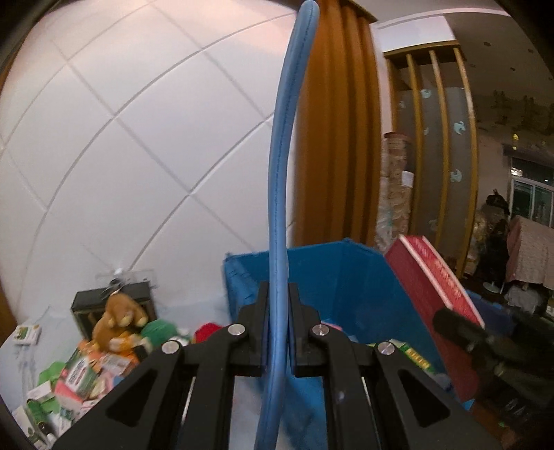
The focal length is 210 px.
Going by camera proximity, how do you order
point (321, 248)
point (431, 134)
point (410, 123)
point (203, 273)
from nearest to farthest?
point (321, 248) → point (203, 273) → point (431, 134) → point (410, 123)

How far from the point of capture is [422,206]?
1195mm

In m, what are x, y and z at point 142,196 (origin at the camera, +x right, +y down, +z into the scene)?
(-0.457, -0.128, 0.616)

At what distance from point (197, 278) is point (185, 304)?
0.399 ft

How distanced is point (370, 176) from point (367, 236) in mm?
311

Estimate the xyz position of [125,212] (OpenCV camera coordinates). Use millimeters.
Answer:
(-517, -72, 595)

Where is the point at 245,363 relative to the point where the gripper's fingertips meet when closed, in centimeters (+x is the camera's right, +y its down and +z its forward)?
(-1.0, 1.1, -6.6)

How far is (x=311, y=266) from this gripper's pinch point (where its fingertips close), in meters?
0.524

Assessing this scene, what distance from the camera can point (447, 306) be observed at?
0.096 meters

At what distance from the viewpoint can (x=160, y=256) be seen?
693mm

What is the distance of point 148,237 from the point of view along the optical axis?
2.159 feet

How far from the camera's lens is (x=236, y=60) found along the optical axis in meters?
0.639

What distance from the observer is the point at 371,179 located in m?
0.966

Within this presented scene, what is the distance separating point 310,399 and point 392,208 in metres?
1.186

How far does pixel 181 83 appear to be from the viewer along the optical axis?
0.571 metres

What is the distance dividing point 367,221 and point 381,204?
0.160 metres

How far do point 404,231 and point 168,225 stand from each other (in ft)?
4.163

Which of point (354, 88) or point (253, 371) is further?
point (354, 88)

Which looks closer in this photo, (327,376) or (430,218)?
(327,376)

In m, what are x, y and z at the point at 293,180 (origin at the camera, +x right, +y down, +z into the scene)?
(0.077, -0.226, 0.893)

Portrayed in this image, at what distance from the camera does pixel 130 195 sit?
1.943ft

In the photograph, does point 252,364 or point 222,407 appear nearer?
point 222,407

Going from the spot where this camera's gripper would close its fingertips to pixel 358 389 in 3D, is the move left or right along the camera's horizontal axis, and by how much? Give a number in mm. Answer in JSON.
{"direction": "right", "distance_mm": 23}

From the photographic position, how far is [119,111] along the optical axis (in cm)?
48.9

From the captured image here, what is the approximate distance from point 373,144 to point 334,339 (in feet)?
3.559

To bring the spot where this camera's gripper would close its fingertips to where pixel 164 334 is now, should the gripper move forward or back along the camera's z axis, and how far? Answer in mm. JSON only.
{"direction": "forward", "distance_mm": 296}

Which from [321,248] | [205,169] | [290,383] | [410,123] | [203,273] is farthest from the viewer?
[410,123]
